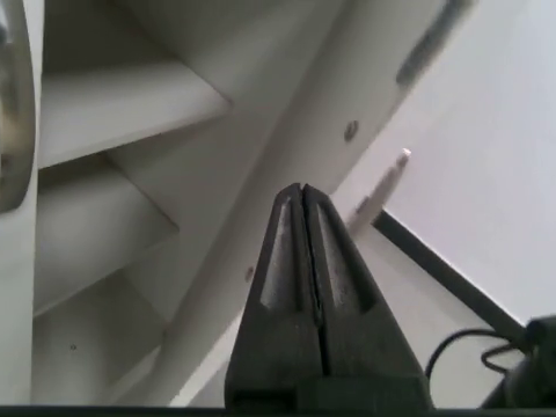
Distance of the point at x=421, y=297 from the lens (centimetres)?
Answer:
107.1
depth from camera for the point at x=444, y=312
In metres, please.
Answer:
1.050
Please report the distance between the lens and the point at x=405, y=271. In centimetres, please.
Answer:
110.9
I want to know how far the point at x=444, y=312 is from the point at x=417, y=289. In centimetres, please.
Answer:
9.2
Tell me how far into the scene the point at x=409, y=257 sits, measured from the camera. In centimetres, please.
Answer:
112.1
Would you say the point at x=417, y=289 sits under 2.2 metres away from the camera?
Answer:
Yes
